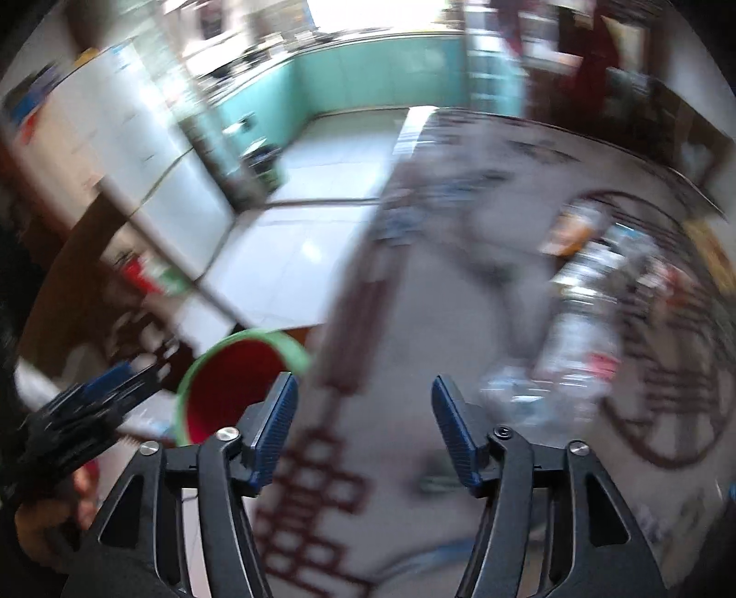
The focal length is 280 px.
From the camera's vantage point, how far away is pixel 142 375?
156mm

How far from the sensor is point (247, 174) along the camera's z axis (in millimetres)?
1486

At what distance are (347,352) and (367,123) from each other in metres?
2.38

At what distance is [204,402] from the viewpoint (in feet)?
1.36

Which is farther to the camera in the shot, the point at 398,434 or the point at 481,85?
the point at 481,85

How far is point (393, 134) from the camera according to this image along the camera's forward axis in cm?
186.8

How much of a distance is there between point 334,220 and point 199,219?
2.632 ft

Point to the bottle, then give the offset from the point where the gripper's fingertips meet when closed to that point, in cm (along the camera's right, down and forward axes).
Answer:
(575, 354), offset (16.3, 0.4, 4.0)

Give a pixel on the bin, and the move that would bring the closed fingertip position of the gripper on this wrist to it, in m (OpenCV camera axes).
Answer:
(230, 387), offset (-0.243, 0.119, 0.331)

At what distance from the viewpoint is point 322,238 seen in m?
1.43

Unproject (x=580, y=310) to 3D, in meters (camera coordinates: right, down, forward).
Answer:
(0.188, 0.007, 0.190)

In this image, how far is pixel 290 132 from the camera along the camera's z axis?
2091 millimetres

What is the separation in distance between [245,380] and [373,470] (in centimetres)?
34.9

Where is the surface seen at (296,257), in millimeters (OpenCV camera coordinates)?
(-338, -228, 1404)

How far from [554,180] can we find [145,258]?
6.142 feet

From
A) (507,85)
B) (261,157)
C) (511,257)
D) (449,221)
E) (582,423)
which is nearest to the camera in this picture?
(582,423)

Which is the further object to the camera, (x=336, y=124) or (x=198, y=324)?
(x=336, y=124)

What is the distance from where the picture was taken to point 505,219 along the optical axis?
31.7 centimetres

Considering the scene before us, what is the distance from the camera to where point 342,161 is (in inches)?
70.24
